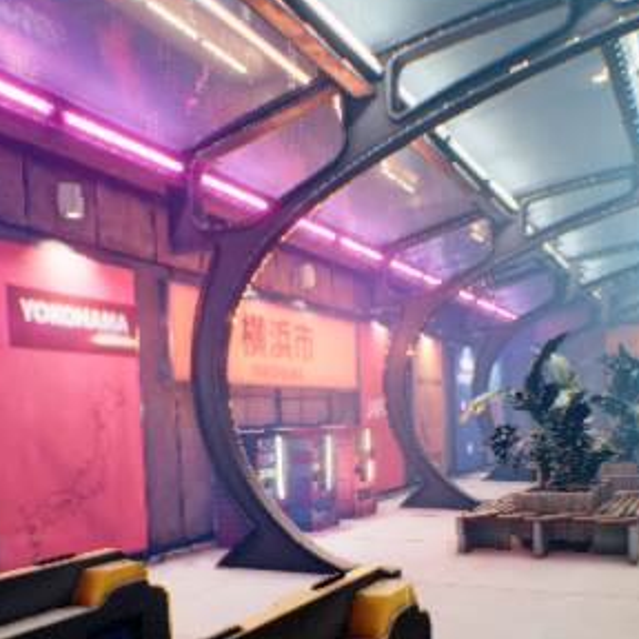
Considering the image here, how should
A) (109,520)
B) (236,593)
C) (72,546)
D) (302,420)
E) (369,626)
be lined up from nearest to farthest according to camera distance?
(369,626), (236,593), (72,546), (109,520), (302,420)

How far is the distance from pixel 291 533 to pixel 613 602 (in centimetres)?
444

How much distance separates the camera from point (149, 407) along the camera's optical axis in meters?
11.4

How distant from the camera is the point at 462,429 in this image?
81.0 ft

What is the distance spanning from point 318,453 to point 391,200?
27.0 metres

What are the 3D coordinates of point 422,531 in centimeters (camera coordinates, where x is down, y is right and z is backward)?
(408, 198, -1298)

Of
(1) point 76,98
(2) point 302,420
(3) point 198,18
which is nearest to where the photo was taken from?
(1) point 76,98

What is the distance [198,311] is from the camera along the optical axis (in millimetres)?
11019

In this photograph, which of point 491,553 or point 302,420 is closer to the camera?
point 491,553

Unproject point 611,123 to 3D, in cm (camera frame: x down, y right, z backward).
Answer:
(-768, 1203, -3082)

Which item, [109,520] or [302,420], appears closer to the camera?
[109,520]

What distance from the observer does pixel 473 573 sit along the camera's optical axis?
9.22 m

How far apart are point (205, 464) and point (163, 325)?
2.57 m

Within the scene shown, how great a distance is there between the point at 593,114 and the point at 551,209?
158 inches

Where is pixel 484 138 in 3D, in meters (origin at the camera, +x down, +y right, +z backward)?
(-7.28, 7.09, -32.03)

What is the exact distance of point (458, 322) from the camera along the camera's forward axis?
25.4 m

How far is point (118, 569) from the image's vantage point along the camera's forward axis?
426 cm

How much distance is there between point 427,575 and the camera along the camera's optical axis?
9.22m

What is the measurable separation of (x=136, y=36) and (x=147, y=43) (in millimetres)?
1192

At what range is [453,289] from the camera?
1660 cm

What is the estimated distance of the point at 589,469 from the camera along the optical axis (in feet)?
37.4

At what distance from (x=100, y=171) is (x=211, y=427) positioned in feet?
13.0

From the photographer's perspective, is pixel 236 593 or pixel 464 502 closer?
pixel 236 593
